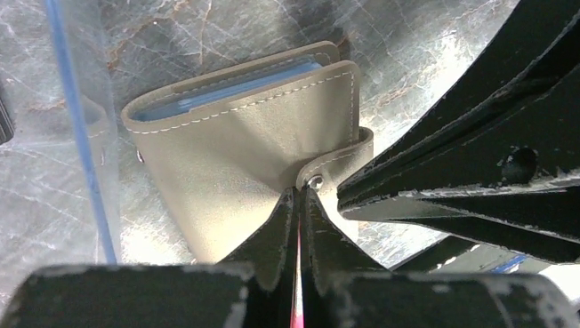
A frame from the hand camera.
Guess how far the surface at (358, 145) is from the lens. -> 150 mm.
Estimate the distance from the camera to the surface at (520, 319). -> The camera is 31 mm from the surface at (520, 319).
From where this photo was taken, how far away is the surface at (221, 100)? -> Somewhere near 119 mm.
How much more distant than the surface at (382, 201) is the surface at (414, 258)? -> 139 mm, approximately.
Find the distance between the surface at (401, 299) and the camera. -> 32 mm from the camera.
